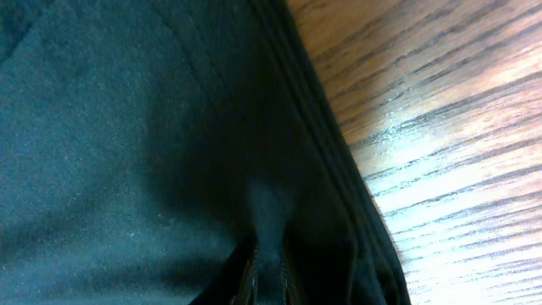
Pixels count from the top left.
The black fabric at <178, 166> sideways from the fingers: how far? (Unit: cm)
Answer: Left 2.5 cm
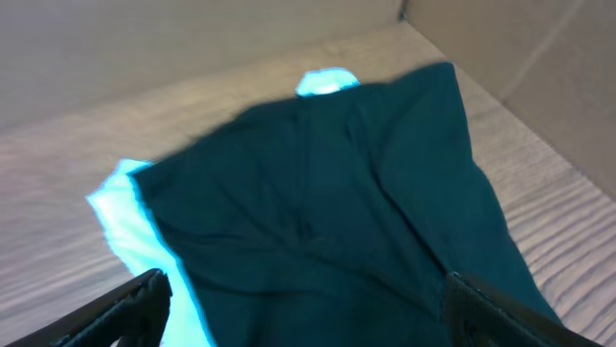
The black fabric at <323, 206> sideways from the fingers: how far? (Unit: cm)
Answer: Right 1.3 cm
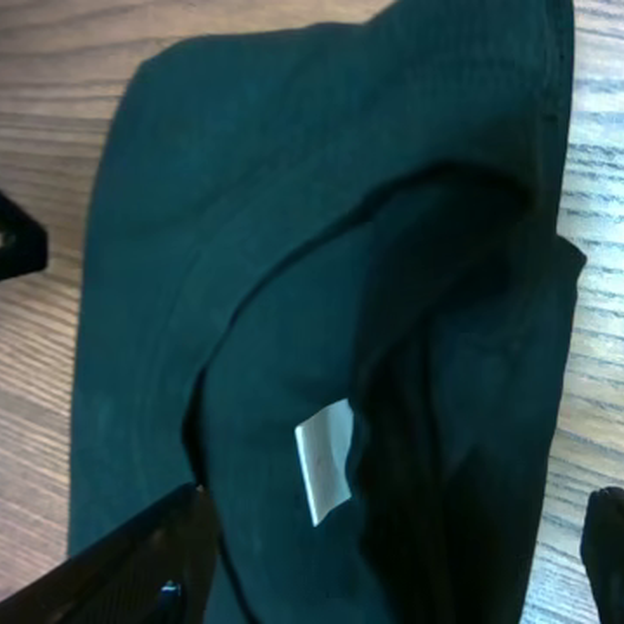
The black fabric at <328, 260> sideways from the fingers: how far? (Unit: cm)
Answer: Left 2.5 cm
